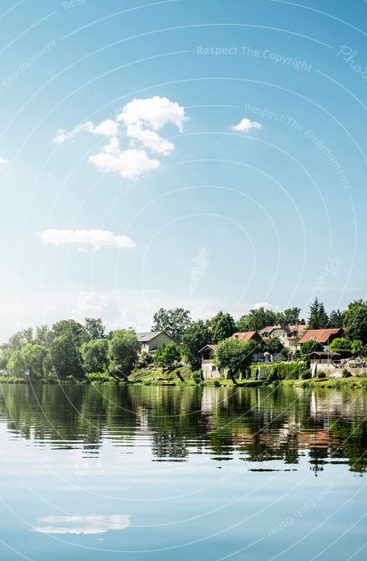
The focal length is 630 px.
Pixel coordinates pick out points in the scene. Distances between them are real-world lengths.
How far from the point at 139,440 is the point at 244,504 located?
51.7ft

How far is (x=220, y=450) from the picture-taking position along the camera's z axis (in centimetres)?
2893

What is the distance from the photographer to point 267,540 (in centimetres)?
1455

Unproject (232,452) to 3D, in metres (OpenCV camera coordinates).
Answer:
(2.19, 7.77, 27.96)

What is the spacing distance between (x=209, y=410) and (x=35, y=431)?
74.0 feet

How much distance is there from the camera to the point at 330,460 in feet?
83.6

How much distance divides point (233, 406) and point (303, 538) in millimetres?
47009

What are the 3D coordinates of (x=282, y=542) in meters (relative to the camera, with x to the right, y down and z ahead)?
(2.29, 6.11, 14.42)

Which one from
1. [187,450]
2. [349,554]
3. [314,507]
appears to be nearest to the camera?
[349,554]

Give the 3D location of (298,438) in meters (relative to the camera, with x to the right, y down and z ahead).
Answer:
(6.19, 8.58, 33.59)

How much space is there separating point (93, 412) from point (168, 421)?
10965mm

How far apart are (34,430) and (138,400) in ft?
114

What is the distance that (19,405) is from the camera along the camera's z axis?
204 ft

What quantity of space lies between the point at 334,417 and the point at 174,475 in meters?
28.3

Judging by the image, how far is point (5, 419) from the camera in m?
46.4

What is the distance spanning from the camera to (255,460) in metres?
25.6

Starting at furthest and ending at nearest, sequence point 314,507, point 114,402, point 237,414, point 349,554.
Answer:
point 114,402 > point 237,414 > point 314,507 > point 349,554

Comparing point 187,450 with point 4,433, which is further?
point 4,433

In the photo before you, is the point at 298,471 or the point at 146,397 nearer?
the point at 298,471

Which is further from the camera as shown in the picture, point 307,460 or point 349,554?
point 307,460

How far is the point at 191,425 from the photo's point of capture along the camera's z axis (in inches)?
1660

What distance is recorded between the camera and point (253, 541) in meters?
14.5

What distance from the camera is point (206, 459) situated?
26.2 m
